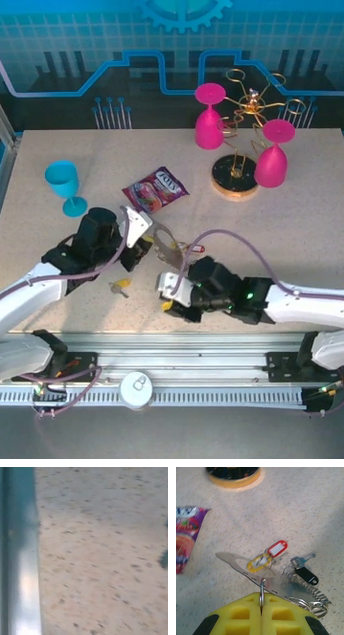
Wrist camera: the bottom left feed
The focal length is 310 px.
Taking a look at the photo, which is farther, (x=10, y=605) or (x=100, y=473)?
(x=100, y=473)

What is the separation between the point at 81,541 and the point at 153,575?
6.0 cm

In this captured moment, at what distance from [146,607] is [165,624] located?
17 millimetres

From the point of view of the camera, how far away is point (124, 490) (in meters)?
0.266

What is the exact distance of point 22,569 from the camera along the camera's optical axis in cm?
23.6

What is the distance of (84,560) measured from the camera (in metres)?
0.232

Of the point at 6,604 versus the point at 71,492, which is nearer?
the point at 6,604

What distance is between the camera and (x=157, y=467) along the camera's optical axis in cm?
27.9

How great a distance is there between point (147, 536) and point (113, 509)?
3.7 cm

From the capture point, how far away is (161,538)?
23.8cm

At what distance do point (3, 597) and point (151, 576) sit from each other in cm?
10.6

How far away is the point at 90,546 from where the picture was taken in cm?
23.8

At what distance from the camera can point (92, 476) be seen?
276 millimetres

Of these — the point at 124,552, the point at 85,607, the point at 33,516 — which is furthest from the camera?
the point at 33,516

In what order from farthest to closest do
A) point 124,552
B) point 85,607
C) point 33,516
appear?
point 33,516
point 124,552
point 85,607

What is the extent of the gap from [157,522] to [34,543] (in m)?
0.097

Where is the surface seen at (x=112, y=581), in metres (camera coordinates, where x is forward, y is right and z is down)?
(0.221, 0.020, 0.022)

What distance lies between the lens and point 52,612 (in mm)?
212

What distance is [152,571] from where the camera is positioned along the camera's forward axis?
0.734 feet

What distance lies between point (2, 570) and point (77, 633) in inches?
3.00

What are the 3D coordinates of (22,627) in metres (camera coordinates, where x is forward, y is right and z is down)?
(0.212, -0.041, 0.051)

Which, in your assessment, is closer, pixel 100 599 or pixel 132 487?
pixel 100 599

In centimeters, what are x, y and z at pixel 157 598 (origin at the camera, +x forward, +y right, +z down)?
(21.2, 5.1, 3.3)
